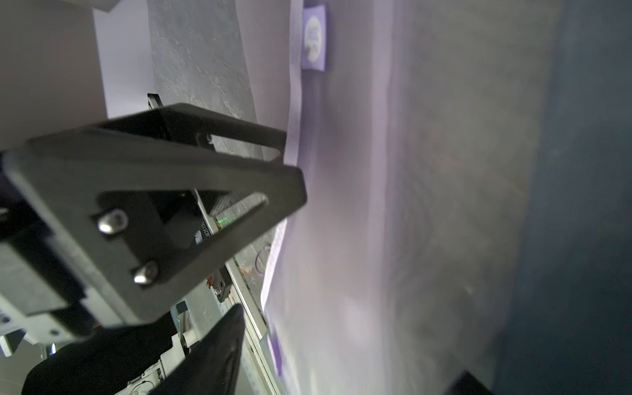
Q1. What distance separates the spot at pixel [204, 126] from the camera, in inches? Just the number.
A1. 4.7

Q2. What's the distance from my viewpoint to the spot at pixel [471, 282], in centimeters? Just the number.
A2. 8.0

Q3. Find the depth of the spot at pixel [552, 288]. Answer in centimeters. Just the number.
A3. 6.5

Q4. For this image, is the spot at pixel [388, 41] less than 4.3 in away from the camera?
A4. Yes.

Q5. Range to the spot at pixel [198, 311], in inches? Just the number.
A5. 21.6

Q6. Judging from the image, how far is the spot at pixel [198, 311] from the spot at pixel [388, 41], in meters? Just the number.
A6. 0.654

